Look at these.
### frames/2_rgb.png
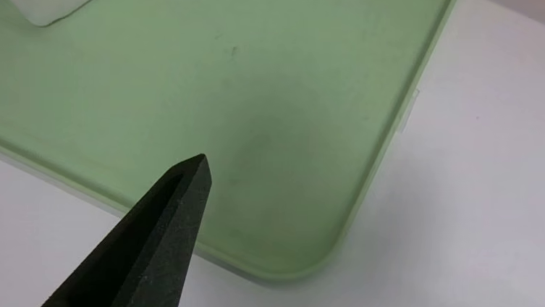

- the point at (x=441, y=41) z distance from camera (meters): 0.29
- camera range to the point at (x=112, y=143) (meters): 0.28
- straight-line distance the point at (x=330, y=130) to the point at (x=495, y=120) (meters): 0.10
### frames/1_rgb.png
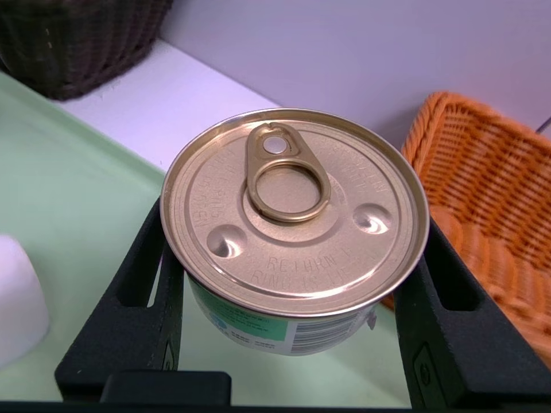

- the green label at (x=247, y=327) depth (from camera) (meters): 0.09
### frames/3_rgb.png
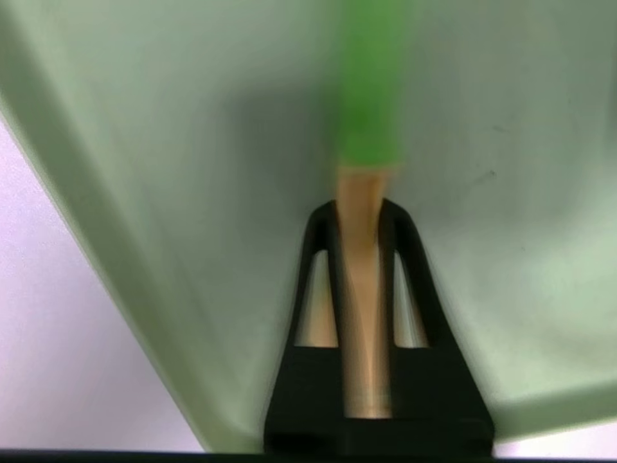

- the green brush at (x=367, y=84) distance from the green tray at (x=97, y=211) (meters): 0.08
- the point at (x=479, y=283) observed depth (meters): 0.13
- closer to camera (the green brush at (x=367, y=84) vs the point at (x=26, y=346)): green brush at (x=367, y=84)
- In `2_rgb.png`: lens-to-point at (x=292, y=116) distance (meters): 0.27
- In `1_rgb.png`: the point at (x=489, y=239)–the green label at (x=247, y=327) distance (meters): 0.29
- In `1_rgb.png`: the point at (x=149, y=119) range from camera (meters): 0.30
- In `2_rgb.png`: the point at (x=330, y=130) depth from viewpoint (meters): 0.27
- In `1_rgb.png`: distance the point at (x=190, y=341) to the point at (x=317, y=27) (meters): 0.26
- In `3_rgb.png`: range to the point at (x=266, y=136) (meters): 0.11
